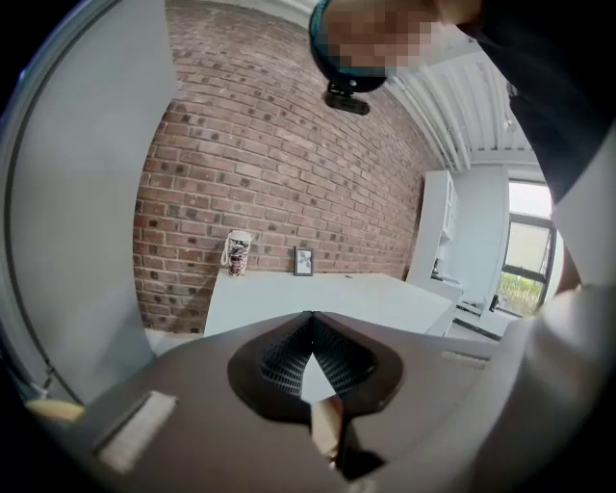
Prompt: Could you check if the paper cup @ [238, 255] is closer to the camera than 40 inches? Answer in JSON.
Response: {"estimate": true}

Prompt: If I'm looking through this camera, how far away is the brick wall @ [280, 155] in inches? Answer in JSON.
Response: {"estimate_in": 24.3}

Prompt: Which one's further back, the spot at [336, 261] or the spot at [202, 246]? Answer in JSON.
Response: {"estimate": "spot at [336, 261]"}

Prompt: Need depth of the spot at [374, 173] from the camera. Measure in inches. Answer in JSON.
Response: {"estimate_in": 36.7}

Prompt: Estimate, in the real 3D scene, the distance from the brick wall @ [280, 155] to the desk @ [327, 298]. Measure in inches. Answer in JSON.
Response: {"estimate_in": 26.2}

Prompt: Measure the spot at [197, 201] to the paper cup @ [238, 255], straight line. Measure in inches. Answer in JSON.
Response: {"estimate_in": 11.3}

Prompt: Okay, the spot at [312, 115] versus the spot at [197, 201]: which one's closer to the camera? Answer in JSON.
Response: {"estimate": "spot at [197, 201]"}

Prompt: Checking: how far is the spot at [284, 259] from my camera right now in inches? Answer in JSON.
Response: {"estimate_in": 29.0}

